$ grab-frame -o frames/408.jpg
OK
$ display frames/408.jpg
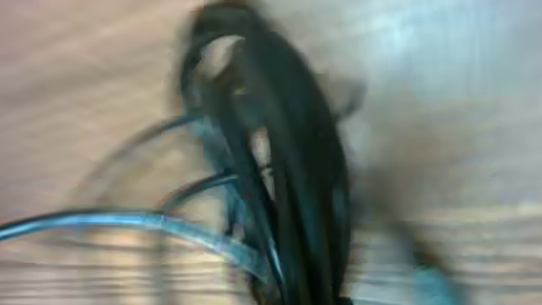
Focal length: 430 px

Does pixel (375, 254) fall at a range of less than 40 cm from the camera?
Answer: Yes
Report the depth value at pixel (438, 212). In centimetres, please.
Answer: About 17.5 cm.
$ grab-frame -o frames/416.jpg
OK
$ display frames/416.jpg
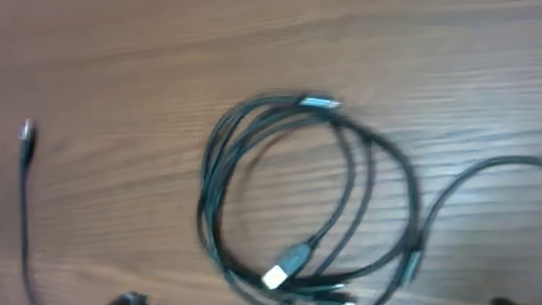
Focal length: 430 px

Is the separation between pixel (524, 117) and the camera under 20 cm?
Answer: No
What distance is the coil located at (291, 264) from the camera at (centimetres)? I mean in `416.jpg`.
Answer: About 33.3 cm.
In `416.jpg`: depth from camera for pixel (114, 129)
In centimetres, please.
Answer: Estimated at 44.3 cm.
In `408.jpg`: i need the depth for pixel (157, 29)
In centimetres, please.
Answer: About 21.0 cm.
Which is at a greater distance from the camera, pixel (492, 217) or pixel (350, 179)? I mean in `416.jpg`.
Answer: Pixel (350, 179), I'd say.
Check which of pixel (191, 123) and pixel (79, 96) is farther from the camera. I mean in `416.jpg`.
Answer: Looks like pixel (79, 96).
